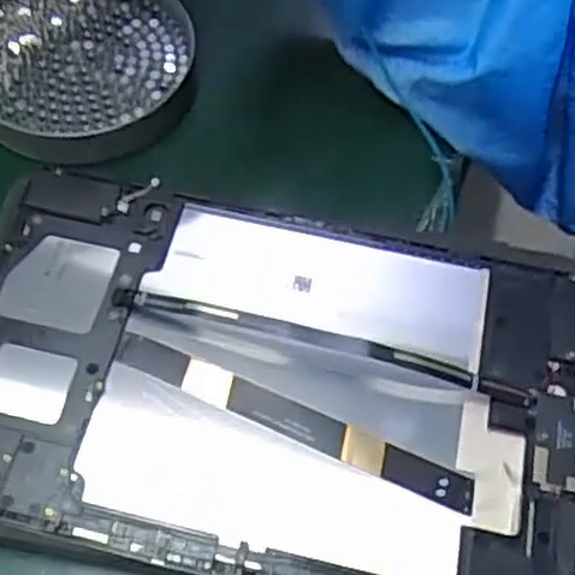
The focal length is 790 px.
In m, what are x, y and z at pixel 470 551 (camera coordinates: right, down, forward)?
(0.063, 0.091, 0.274)

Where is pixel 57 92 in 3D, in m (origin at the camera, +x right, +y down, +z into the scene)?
(-0.113, -0.096, 0.390)

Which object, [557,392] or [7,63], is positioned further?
[7,63]

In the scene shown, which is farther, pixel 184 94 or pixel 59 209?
pixel 184 94

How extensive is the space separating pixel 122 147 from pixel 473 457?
0.21 metres

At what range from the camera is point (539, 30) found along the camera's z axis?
0.34 metres

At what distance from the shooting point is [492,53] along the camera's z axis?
1.125 feet

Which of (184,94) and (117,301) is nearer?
(117,301)

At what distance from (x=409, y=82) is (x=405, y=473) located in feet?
0.62

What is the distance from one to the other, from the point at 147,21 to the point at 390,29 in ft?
0.43

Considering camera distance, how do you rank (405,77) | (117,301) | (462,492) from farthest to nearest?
1. (405,77)
2. (117,301)
3. (462,492)

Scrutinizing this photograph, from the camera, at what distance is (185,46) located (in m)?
0.41

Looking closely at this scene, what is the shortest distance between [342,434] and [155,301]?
89 millimetres

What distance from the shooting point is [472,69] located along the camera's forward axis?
1.153ft

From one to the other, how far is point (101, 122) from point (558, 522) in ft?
0.87

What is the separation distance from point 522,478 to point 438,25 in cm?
20.4

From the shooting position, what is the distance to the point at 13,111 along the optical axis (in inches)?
15.06

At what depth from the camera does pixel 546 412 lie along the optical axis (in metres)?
0.30

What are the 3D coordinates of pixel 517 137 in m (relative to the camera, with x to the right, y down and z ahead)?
(0.107, -0.070, 0.380)

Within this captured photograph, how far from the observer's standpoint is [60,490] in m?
0.28

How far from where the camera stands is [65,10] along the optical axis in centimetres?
41.8

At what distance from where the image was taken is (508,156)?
393mm

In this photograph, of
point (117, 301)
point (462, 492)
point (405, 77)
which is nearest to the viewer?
point (462, 492)
